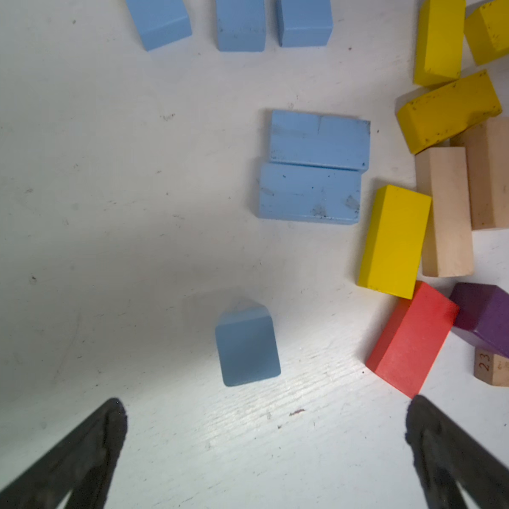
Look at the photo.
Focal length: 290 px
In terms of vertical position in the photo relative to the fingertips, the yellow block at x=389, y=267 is further up.
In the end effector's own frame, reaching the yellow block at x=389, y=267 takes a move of 73 mm right, 2 mm up and 85 mm forward.
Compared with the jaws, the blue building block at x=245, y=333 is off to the left.
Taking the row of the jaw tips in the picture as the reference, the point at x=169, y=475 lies below it.
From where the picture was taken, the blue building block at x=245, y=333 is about 146 mm away.
